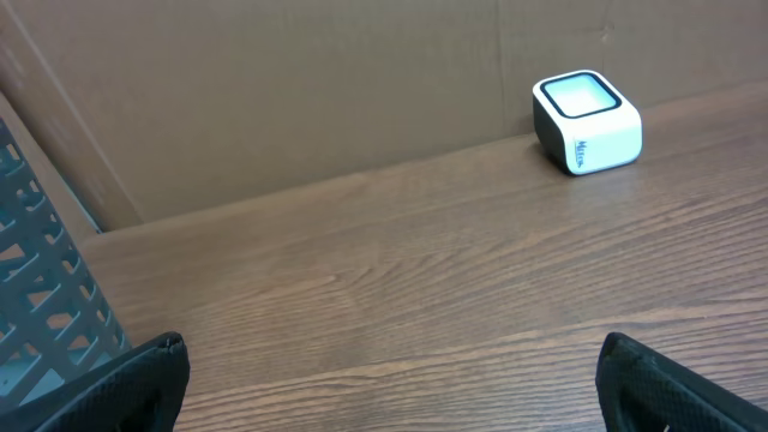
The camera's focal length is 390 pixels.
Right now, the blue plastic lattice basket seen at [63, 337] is 24 centimeters from the gripper tips.
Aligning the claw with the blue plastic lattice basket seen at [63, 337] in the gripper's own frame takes 19 centimeters left and 9 centimeters down.
